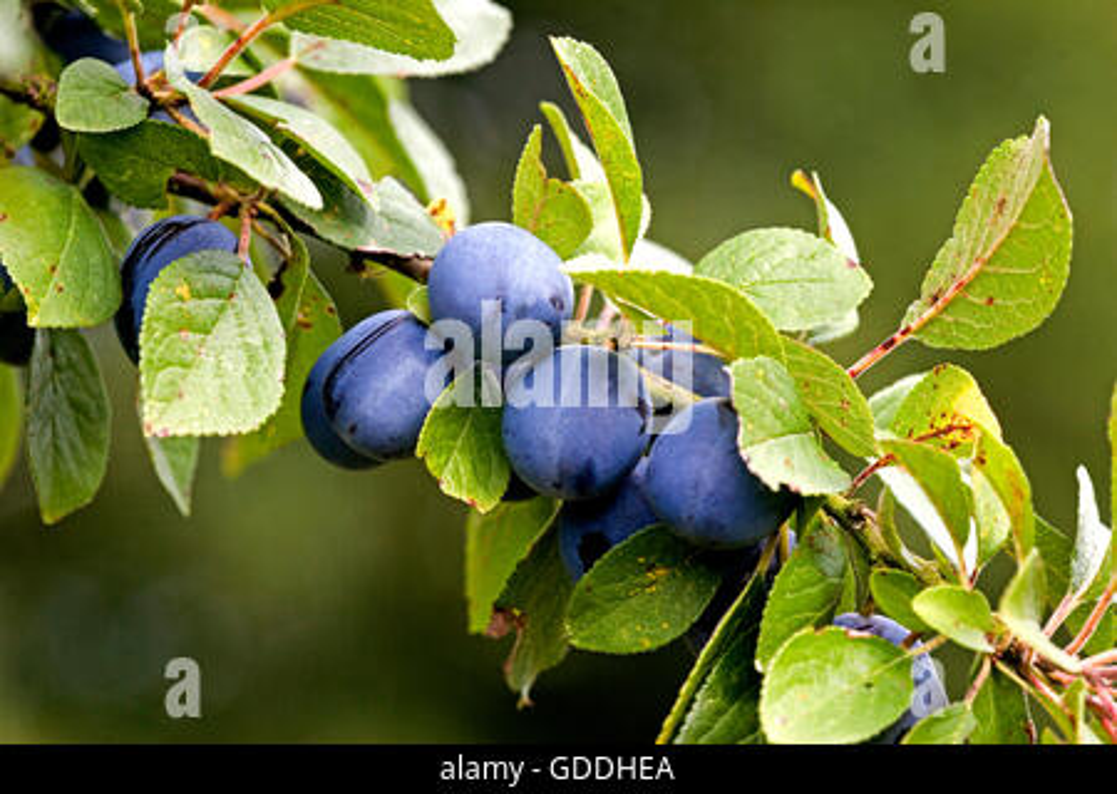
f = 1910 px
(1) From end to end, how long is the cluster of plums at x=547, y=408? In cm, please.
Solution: 7.9 centimetres.
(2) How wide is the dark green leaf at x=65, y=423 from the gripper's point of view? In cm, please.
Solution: 1.6 centimetres.
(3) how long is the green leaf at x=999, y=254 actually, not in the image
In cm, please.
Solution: 3.9 centimetres.
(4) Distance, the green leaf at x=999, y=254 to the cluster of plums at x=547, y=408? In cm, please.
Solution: 7.8 centimetres.
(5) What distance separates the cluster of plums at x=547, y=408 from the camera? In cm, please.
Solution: 31.3 centimetres.
